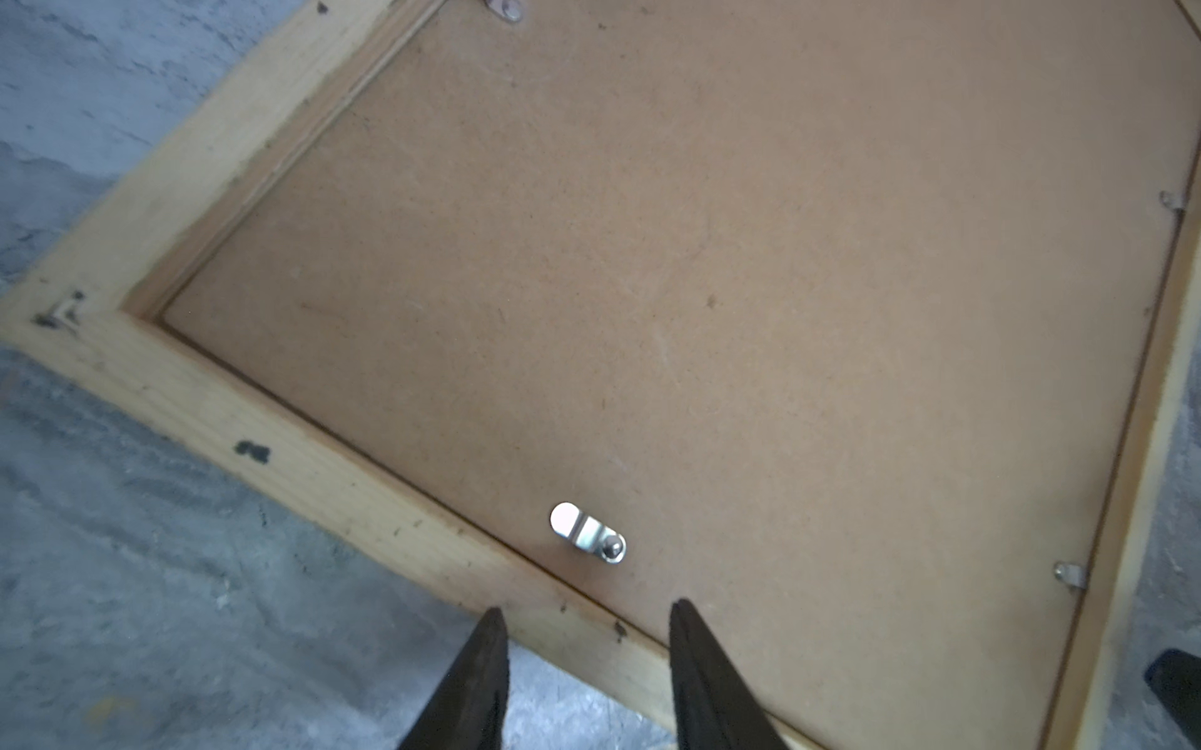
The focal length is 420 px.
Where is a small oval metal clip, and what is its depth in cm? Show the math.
Position in the image: (573, 524)
Edges: (551, 510), (623, 556)
Size in pixels = √((623 - 551)² + (556 - 510)²) = 85 px
Physical size ≈ 2.3 cm
Distance from the camera = focal length × physical size / size in pixels = 420 × 2.3 / 85 = 11.4 cm
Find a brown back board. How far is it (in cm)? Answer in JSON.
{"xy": [723, 272], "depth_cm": 13.4}
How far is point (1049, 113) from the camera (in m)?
0.191
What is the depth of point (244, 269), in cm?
9.7
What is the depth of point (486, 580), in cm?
10.1
